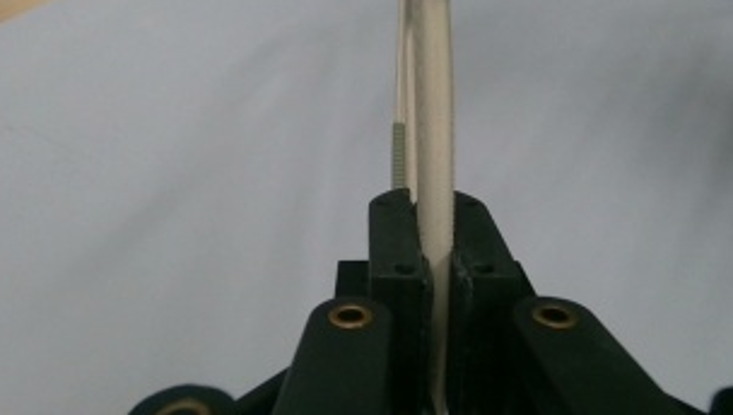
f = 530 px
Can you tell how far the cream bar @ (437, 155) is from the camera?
82 mm
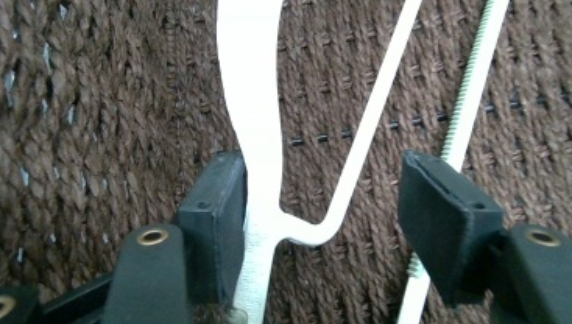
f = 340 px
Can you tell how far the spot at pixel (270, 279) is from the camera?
152 mm
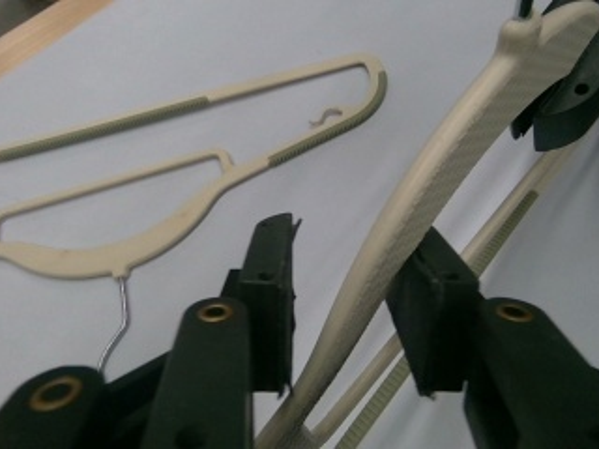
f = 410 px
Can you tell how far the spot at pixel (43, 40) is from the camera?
398 mm
